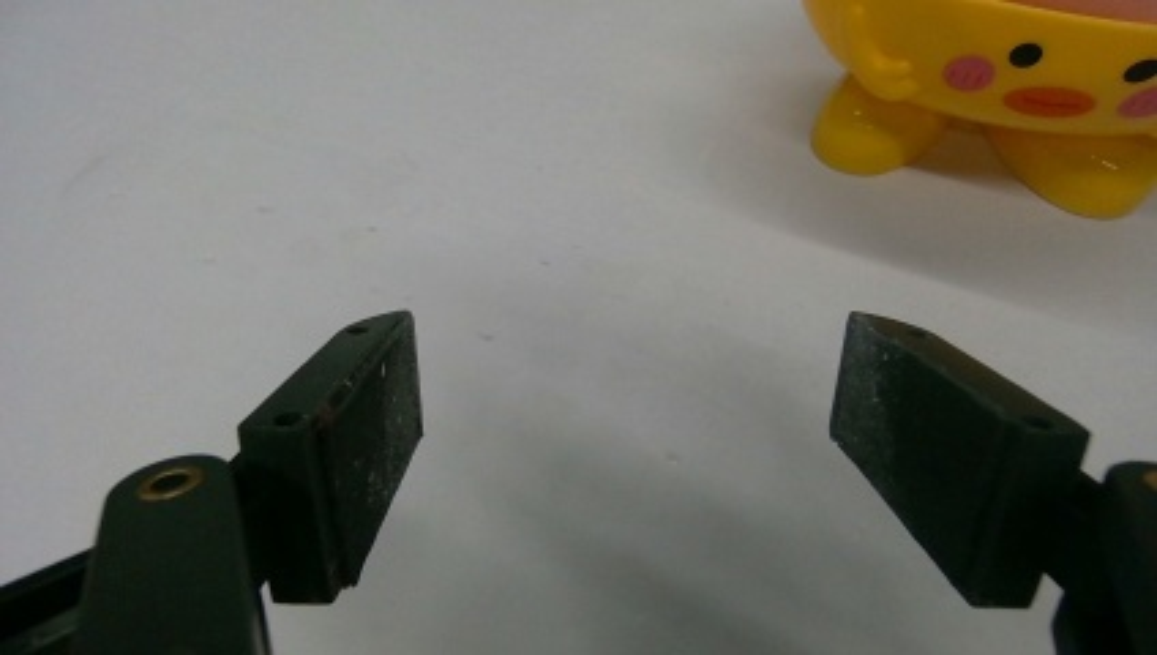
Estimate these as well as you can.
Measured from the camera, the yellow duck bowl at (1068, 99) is 5 in away.
